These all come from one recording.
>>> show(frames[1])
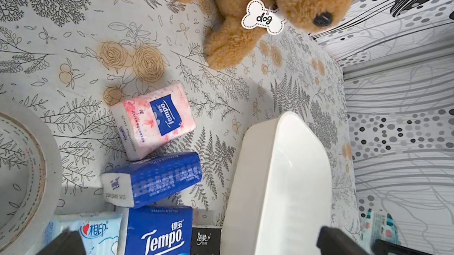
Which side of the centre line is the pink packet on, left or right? left
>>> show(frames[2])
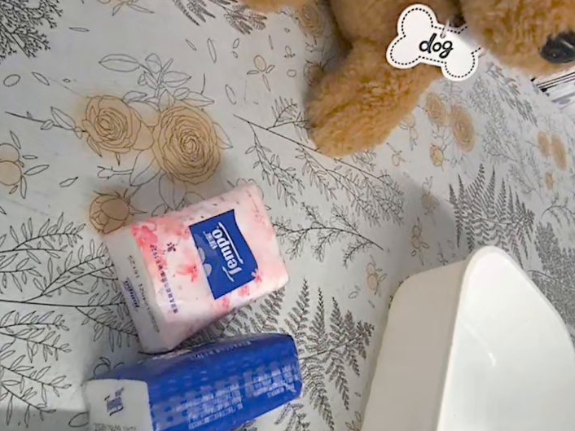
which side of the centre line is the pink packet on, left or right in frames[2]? left
